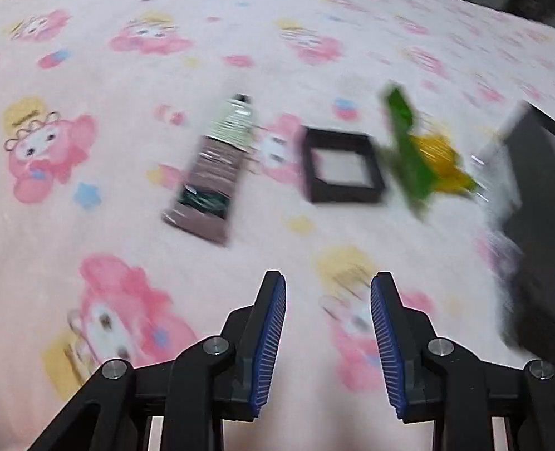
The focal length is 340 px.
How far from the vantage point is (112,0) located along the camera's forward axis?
34.5cm

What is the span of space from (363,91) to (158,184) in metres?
0.258

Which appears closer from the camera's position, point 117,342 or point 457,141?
point 117,342

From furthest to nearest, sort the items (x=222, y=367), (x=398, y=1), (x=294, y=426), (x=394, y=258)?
(x=398, y=1) → (x=394, y=258) → (x=294, y=426) → (x=222, y=367)

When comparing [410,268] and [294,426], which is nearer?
[294,426]

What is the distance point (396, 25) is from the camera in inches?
20.81

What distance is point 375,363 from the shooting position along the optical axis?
0.650ft

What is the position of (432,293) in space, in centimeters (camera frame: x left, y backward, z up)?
(-11.4, -23.4, -5.3)

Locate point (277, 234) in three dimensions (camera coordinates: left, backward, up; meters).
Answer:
(0.000, -0.237, -0.006)

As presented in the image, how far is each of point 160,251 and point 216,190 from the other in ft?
0.197

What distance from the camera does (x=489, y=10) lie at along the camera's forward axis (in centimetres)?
90.4

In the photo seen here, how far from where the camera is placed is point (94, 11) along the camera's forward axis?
0.321 metres

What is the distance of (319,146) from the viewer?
0.294 metres

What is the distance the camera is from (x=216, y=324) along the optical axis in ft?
0.632

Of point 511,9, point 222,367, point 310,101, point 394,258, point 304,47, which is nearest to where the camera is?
point 222,367

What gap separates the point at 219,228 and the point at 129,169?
80 millimetres

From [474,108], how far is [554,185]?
258mm

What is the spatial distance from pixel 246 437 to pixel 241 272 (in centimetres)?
10.2

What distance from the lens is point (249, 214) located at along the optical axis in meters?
0.239

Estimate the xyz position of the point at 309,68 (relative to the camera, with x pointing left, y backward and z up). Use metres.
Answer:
(-0.034, -0.360, 0.178)

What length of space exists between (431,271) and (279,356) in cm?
13.6

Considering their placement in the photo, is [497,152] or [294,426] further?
[497,152]

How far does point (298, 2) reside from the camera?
454 mm
